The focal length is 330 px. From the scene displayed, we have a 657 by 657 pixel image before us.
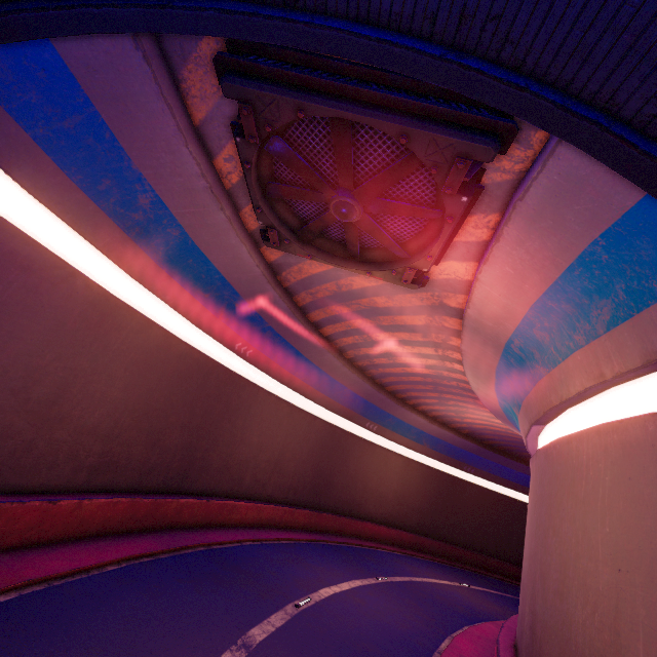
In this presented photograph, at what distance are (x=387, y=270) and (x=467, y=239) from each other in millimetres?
2420

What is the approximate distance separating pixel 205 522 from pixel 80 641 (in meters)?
10.1

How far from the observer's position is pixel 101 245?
980 centimetres

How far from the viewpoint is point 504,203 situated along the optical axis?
760 cm

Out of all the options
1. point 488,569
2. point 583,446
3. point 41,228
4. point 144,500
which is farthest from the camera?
point 488,569

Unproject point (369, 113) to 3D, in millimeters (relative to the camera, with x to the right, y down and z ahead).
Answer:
(747, -3961, 6051)

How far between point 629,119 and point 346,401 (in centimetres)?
2383

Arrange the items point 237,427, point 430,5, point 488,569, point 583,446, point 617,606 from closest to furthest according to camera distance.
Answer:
1. point 430,5
2. point 617,606
3. point 583,446
4. point 237,427
5. point 488,569

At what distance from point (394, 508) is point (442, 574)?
20.9ft

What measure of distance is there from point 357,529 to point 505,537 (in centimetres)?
1929

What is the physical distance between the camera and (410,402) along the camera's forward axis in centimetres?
2852

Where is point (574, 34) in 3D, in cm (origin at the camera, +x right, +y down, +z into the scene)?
(327, -391, 437)

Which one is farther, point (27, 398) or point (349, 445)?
point (349, 445)

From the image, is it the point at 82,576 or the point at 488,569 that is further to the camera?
the point at 488,569

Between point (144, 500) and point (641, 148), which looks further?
point (144, 500)

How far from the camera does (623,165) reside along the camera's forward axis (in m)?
4.75

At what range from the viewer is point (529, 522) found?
1186cm

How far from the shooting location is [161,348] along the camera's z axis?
1344 cm

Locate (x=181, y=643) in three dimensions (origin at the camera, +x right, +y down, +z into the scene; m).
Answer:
(-3.62, 7.72, 8.06)

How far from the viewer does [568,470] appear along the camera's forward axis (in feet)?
28.1

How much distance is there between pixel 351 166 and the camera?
766 centimetres

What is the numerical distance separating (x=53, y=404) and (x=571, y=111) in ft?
46.2

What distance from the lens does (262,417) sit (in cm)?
2053
